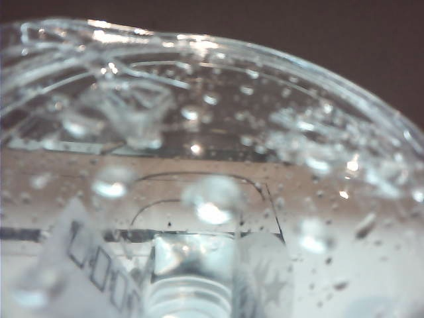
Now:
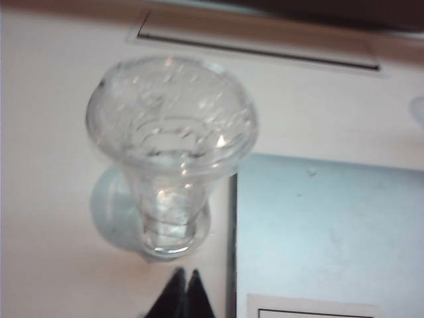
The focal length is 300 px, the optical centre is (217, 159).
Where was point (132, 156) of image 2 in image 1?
moved
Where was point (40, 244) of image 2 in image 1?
out of view
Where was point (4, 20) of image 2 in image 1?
out of view
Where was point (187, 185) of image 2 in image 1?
moved
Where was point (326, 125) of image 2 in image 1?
out of view
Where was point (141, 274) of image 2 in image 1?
out of view
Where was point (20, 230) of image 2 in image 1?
out of view
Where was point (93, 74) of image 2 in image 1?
out of view
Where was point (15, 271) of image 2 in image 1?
out of view
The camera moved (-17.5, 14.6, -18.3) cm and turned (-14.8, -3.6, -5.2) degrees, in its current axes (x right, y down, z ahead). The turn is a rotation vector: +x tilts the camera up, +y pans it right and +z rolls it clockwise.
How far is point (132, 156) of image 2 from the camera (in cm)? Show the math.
Match in image 1: it moved, so can't triangulate
Estimated depth ≈ 13.8 cm
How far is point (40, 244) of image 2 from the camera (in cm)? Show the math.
Match in image 1: out of view, so can't triangulate
Estimated depth ≈ 23.3 cm
